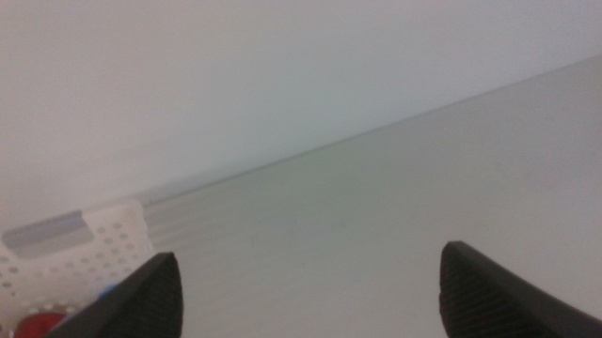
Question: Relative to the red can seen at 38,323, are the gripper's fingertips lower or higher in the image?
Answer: Higher

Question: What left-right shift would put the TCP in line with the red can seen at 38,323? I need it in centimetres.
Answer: Left 26.5 cm

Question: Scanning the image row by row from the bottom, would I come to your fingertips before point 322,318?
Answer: No

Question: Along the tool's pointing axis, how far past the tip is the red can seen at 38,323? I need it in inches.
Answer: 9.6 in

